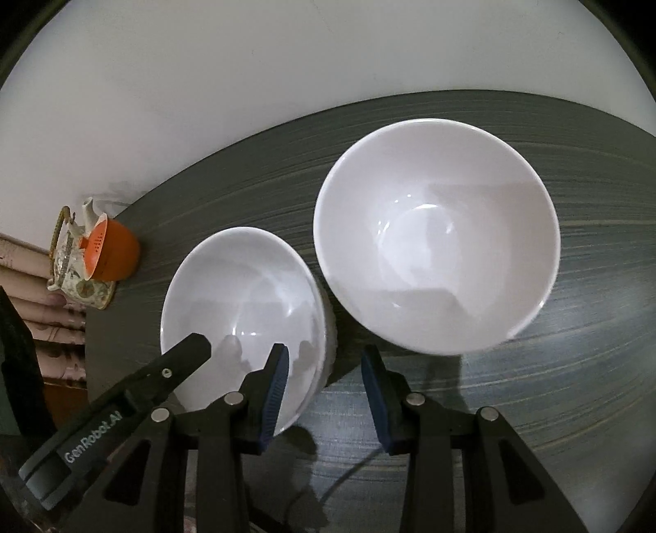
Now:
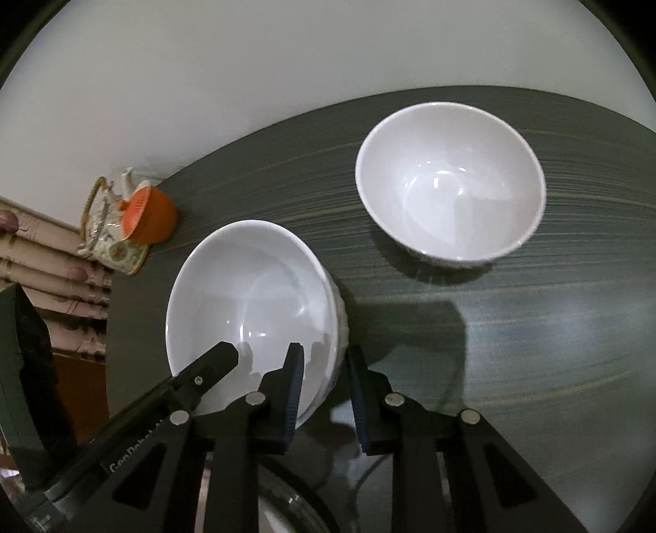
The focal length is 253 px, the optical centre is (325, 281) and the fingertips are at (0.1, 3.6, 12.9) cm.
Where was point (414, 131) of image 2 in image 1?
[393, 156]
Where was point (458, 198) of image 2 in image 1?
[445, 235]
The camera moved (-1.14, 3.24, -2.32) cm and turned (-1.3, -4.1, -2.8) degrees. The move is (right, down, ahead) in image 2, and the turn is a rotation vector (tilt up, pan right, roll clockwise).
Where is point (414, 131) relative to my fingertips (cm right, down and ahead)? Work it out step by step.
Match in image 1: (393, 156)
Lens distortion: too large to triangulate
Estimated depth ~ 14.0 cm
Right of the camera ~ 6.0 cm
Down from the camera ~ -10.0 cm
From the fingertips = (right, down, depth) - fingertips = (6.0, -10.0, 14.0) - (0.1, 3.6, 12.9) = (5.9, -13.6, 1.1) cm
Between the fingers? no
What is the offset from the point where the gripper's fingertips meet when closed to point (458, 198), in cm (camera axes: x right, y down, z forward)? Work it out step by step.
Match in image 1: (445, 235)
Lens distortion: too large to triangulate
Estimated depth ~ 16.0 cm
Right of the camera ~ 9.8 cm
Down from the camera ~ -6.1 cm
From the fingertips = (right, down, depth) - fingertips = (9.8, -6.1, 16.0) - (0.1, 3.6, 12.9) = (9.7, -9.7, 3.1) cm
Between the fingers? no
